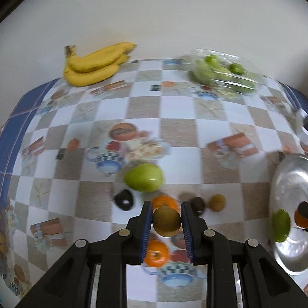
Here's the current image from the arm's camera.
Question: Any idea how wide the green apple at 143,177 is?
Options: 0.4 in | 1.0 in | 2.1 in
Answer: 2.1 in

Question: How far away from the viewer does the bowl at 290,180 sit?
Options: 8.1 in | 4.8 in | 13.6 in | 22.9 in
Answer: 8.1 in

